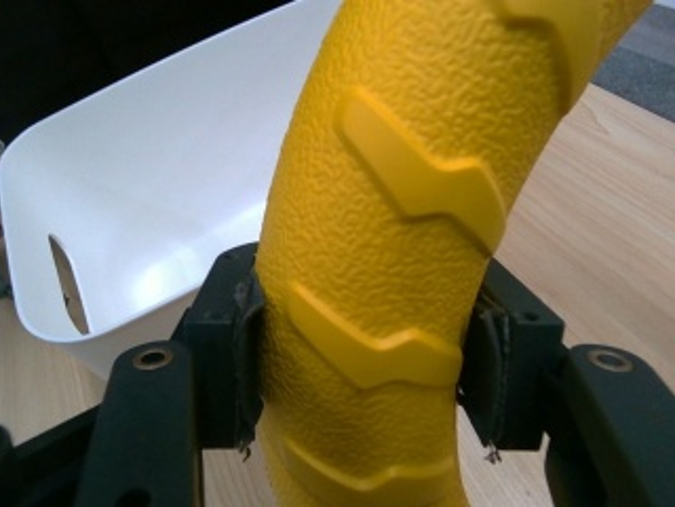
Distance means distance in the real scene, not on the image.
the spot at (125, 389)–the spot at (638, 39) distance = 1835 mm
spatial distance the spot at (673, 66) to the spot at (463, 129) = 1686 mm
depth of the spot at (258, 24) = 311 mm
